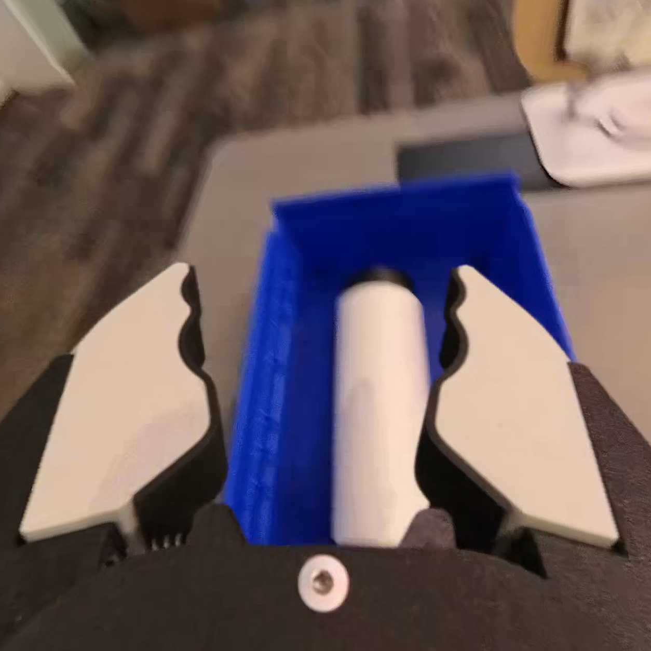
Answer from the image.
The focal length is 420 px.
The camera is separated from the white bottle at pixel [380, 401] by 30 cm.
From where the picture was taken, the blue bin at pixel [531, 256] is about 30 cm away.
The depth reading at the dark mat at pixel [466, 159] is 49 cm.
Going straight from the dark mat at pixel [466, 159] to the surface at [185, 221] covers 138 cm.
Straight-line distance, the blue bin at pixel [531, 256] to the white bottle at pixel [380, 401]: 15 cm.
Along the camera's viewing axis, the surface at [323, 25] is 220 cm out.
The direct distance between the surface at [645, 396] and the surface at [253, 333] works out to 31 cm.
